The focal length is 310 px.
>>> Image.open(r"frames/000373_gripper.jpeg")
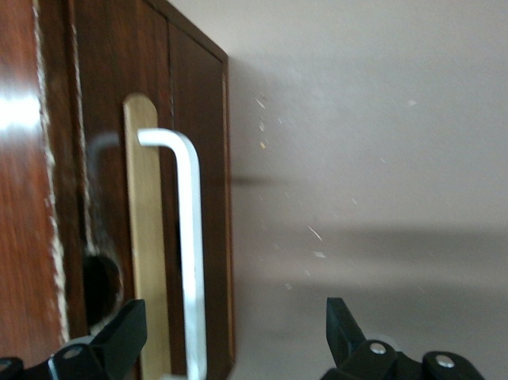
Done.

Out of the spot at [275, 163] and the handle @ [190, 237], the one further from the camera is the spot at [275, 163].
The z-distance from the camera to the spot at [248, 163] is thirty-two centimetres.
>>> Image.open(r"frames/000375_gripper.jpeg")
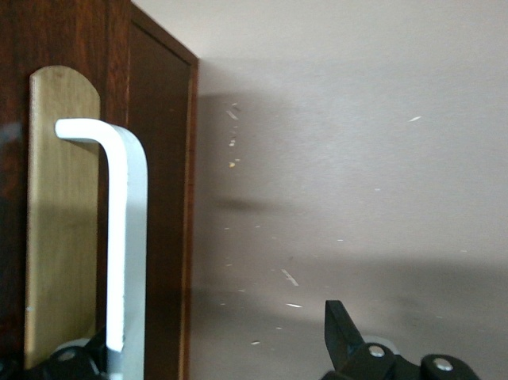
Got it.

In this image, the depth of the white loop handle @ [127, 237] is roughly eleven centimetres.
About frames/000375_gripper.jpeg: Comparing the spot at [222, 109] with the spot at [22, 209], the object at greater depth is the spot at [222, 109].
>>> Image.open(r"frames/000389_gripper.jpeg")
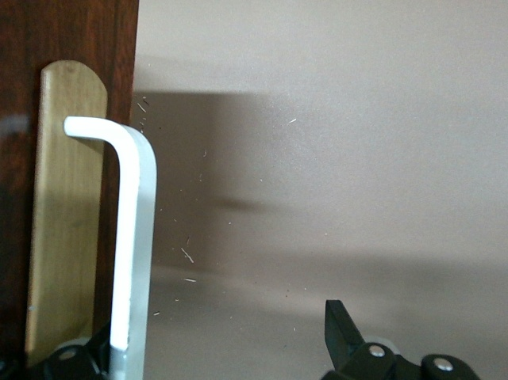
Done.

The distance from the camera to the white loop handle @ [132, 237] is eleven centimetres.
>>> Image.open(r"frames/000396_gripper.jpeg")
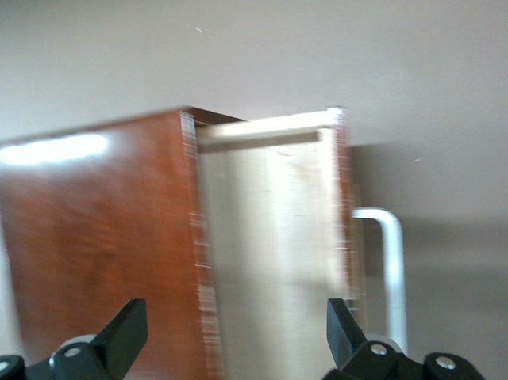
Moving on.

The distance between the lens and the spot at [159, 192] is twenty-five centimetres.
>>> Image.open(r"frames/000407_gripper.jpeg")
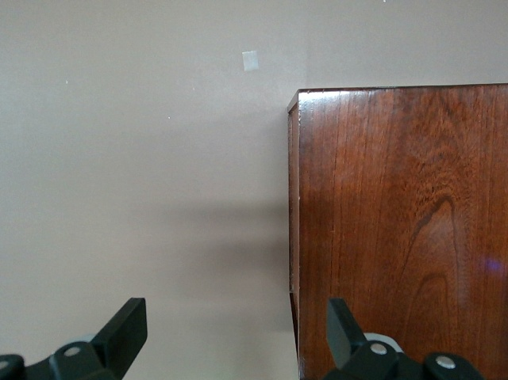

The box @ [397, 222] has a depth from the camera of thirty-three centimetres.
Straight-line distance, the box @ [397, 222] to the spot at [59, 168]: fifty-six centimetres.
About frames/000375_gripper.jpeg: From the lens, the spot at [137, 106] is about twenty centimetres away.
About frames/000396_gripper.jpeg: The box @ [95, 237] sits twenty-eight centimetres from the camera.
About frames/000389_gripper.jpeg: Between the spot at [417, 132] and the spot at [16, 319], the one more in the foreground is the spot at [16, 319].
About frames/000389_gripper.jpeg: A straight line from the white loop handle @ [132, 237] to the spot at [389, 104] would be twenty-two centimetres long.
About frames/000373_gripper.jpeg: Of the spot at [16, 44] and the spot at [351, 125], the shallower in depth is the spot at [16, 44].
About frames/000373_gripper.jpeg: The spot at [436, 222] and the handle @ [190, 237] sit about twenty-three centimetres from each other.
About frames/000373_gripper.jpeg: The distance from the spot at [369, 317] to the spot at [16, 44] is thirty-three centimetres.
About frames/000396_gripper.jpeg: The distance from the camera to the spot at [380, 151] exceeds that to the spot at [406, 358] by twenty-seven centimetres.
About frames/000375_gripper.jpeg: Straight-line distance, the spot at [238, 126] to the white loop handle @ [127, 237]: seventeen centimetres.
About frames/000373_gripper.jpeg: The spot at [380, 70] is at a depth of twenty-eight centimetres.
